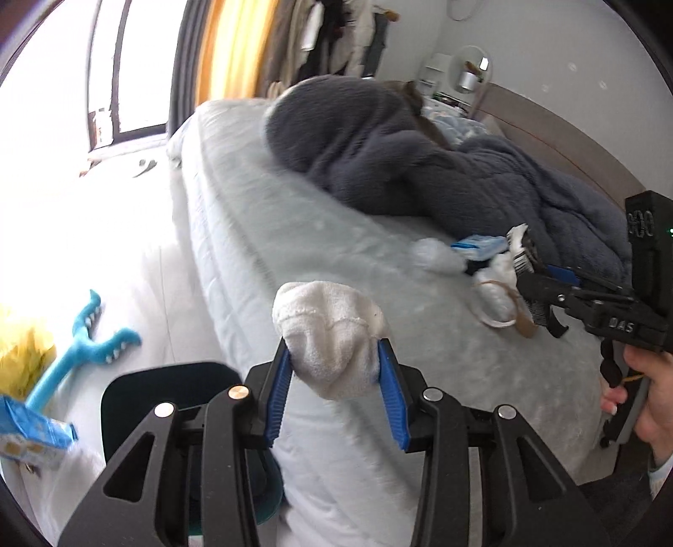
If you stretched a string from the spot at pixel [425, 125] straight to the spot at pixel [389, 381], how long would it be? about 0.661 m
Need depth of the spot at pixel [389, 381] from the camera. about 0.091 m
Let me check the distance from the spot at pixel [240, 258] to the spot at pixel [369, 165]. about 0.178 m
